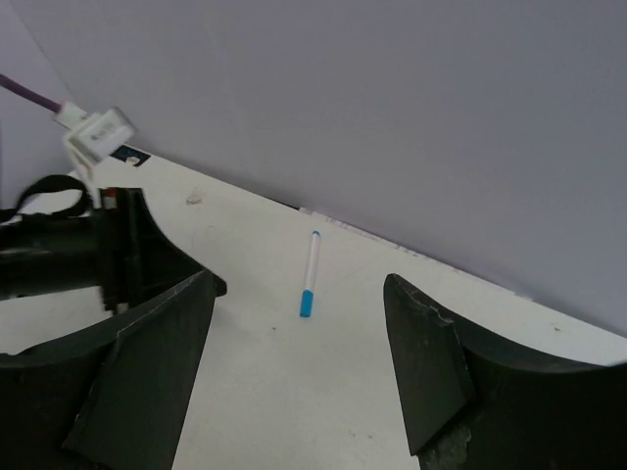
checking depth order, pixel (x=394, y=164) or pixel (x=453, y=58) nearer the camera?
Pixel (x=453, y=58).
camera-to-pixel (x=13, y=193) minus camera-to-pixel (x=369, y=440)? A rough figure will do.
296 mm.
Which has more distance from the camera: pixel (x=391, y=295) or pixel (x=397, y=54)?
Pixel (x=397, y=54).
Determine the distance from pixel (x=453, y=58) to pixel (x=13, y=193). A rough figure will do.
727 mm.
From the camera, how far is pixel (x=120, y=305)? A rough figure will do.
298 mm.
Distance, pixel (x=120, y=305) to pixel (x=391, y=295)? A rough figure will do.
241 mm.
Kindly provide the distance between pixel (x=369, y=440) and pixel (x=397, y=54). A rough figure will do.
345 mm.
